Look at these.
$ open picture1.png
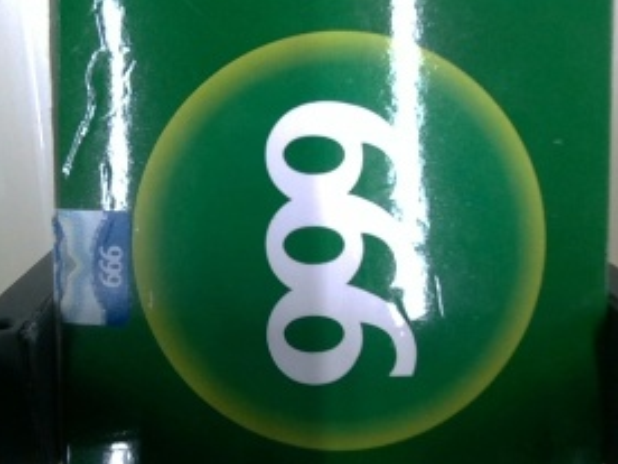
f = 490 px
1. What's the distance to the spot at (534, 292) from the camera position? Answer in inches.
2.4
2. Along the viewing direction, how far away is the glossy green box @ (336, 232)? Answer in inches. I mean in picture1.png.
2.2
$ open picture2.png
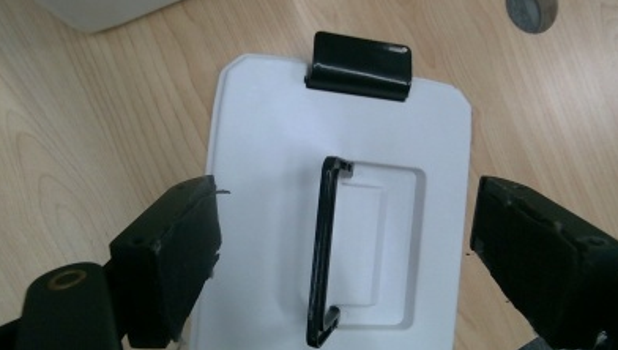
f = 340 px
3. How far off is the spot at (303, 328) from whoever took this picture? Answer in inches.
8.5
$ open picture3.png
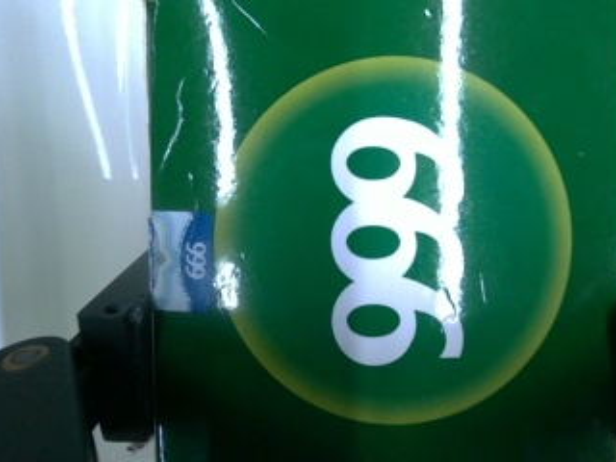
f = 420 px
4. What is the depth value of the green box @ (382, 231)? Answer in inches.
2.2
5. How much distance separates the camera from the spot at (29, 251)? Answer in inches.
8.3
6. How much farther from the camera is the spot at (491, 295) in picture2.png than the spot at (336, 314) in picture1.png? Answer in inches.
8.3
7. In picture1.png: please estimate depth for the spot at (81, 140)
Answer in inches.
2.1
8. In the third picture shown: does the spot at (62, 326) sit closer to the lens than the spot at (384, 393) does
no
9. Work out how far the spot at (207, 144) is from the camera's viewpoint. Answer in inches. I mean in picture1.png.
2.1
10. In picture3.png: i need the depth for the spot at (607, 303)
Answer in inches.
2.3
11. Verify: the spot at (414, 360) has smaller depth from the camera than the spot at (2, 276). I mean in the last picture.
yes
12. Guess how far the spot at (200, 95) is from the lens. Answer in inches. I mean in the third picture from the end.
2.1
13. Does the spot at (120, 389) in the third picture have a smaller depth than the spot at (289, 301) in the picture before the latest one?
yes
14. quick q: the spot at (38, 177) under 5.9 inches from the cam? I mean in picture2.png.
no
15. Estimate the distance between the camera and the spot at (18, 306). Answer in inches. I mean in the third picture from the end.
2.5
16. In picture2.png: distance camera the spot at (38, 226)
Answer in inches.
8.7
